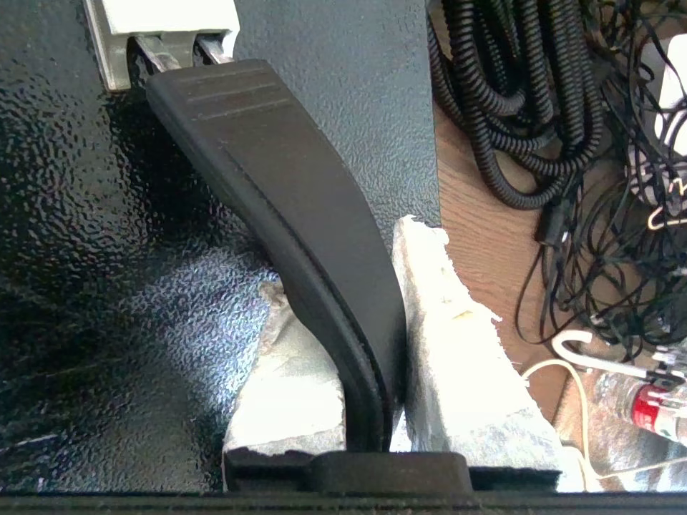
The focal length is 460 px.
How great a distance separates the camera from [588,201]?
2.030 ft

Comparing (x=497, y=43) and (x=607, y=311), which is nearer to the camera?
(x=497, y=43)

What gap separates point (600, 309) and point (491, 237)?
0.815ft

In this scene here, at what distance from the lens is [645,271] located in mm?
713

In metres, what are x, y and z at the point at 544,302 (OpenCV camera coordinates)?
(0.275, 0.062, 0.630)

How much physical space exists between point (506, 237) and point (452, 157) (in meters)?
0.139

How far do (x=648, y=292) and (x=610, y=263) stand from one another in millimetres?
109

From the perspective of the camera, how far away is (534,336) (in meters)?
0.631

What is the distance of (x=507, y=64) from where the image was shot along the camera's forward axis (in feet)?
1.636

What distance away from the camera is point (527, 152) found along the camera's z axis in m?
0.537

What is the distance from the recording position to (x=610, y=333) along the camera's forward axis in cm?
68.2

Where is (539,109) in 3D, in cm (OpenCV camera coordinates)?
(21.4, -16.2, 50.0)

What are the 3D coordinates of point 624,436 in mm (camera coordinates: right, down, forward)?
(457, 291, 745)

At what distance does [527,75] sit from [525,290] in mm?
272

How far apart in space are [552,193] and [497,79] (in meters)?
0.166

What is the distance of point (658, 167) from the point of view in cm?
61.4

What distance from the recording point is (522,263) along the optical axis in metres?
0.603

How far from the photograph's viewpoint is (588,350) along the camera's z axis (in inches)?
26.22

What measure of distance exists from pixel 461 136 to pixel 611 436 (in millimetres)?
558
